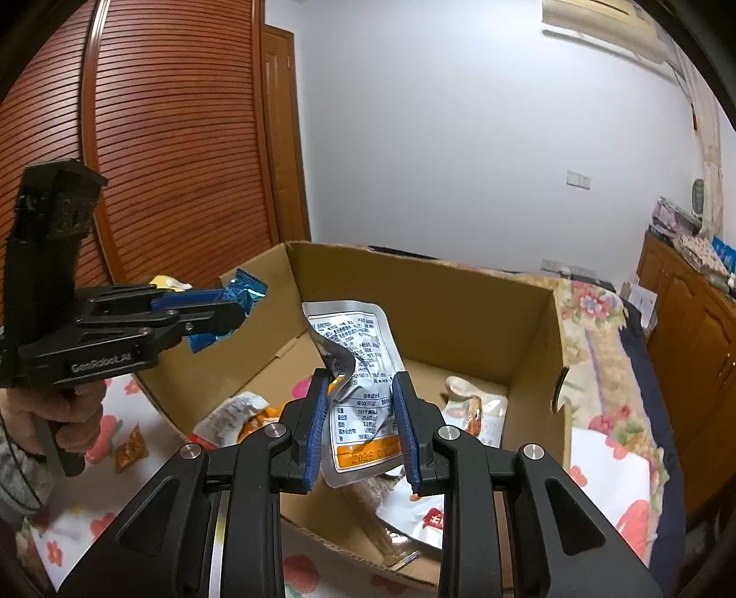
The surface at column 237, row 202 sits 0.955 m from the camera.
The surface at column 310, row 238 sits 2.246 m from the camera.
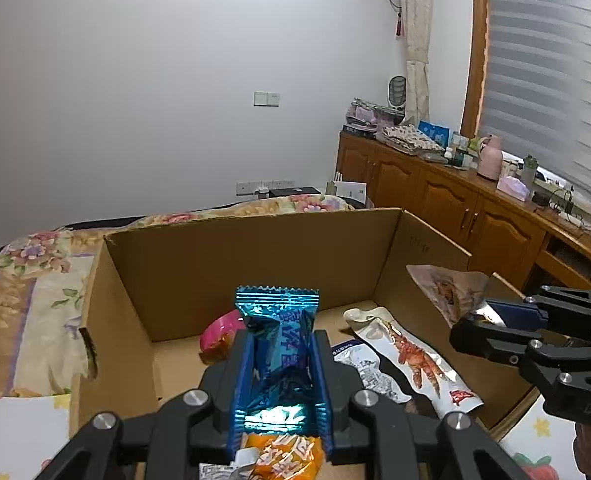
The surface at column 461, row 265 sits 0.260 m from the camera.
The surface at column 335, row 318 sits 0.340 m from the camera.
